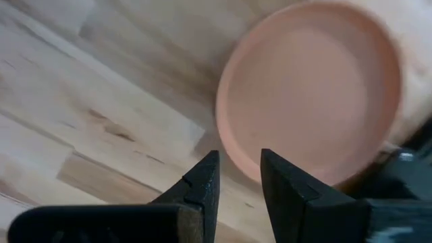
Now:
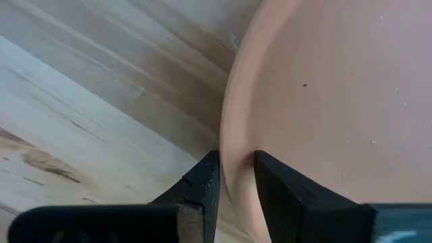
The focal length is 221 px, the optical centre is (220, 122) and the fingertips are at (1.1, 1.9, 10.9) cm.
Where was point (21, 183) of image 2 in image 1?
[100, 143]
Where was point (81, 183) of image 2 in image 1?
[135, 142]
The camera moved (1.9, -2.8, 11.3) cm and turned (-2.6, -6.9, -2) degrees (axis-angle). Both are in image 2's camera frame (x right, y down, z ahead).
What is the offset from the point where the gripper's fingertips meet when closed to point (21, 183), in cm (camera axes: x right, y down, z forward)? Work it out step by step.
In image 1: (100, 143)
Lens distortion: small
Corrected for the turn = (100, 143) rotated by (2.6, 6.9, 2) degrees = (132, 129)
Disparity in x = 132 - 21 = 111 px
Pixels from centre = 132 - 220 = -88 px
Depth = (focal length · move right - pixels from centre · move ahead) / disparity = (221 · 1.9 - (-88) · 11.3) / 111 = (419.9 - (-994.4)) / 111 = 1414.3 / 111 = 12.7 cm
Right of the camera ≈ -11.6 cm
Down from the camera ≈ 3.6 cm
From the fingertips = (right, down, depth) - fingertips = (-11.6, 3.6, 12.7) - (1.1, 1.9, 10.9) = (-12.7, 1.7, 1.8) cm
Between the fingers? no
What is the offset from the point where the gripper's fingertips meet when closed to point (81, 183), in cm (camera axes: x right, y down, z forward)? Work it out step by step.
In image 1: (135, 142)
Lens distortion: small
Corrected for the turn = (135, 142) rotated by (2.6, 6.9, 2) degrees = (164, 129)
Disparity in x = 164 - 81 = 83 px
Pixels from centre = 164 - 220 = -56 px
Depth = (focal length · move right - pixels from centre · move ahead) / disparity = (221 · 1.9 - (-56) · 11.3) / 83 = (419.9 - (-632.8)) / 83 = 1052.7 / 83 = 12.7 cm
Right of the camera = (x - centre x) · depth / focal length = (81 - 220) · 12.7 / 221 = -8.0 cm
Down from the camera = (y - centre y) · depth / focal length = (183 - 122) · 12.7 / 221 = 3.5 cm
From the fingertips = (right, down, depth) - fingertips = (-8.0, 3.5, 12.7) - (1.1, 1.9, 10.9) = (-9.1, 1.6, 1.8) cm
Between the fingers? no
